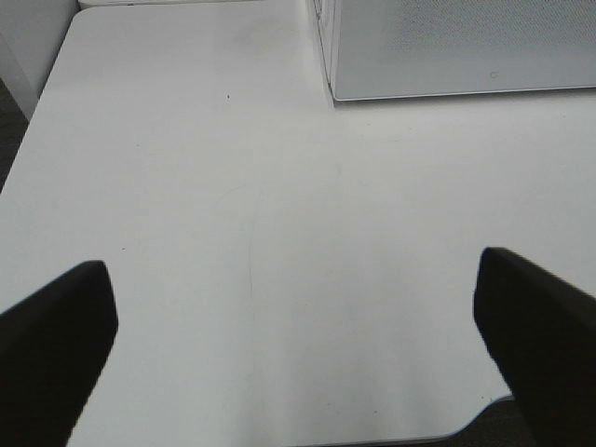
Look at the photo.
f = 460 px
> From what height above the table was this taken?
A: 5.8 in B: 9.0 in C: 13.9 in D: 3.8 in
C: 13.9 in
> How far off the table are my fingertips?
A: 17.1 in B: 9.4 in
B: 9.4 in
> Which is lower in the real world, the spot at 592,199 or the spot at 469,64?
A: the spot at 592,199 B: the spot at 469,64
A: the spot at 592,199
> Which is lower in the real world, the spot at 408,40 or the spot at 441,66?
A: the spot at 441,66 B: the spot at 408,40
A: the spot at 441,66
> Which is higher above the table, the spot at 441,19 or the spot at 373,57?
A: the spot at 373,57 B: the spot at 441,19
B: the spot at 441,19
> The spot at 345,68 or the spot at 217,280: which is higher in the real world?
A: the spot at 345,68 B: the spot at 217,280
A: the spot at 345,68
